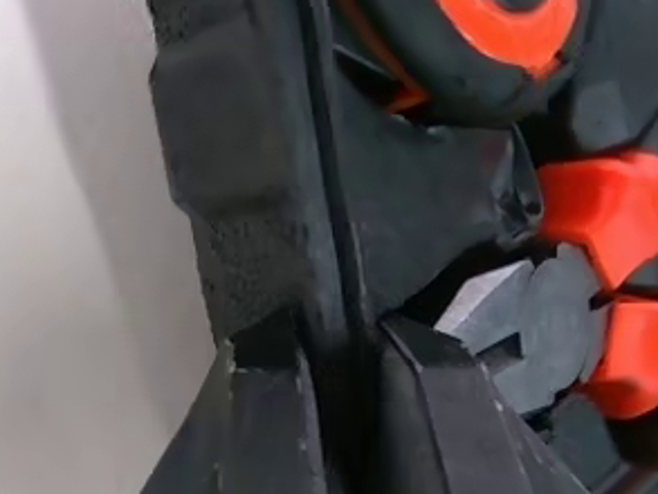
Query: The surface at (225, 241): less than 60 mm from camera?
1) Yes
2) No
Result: 2
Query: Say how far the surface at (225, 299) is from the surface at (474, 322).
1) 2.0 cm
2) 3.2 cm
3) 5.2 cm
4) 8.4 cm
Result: 2
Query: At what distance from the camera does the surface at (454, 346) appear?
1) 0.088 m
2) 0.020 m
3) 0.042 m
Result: 1
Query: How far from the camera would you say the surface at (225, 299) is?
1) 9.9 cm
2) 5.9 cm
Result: 1
